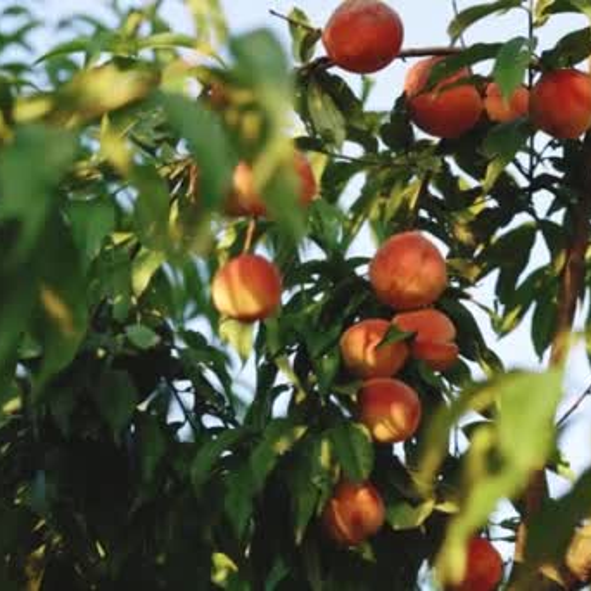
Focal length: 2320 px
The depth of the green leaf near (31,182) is 4.5 ft.
